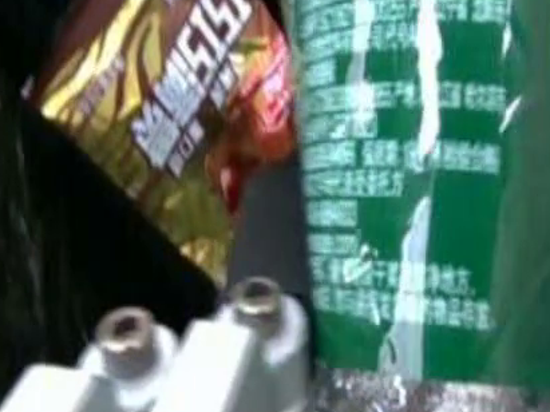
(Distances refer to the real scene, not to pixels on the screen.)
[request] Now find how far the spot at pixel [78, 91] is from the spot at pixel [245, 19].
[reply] About 63 millimeters apart.
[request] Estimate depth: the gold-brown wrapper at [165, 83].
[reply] Its depth is about 240 millimeters.
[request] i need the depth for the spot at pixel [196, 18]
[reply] That's 240 millimeters.
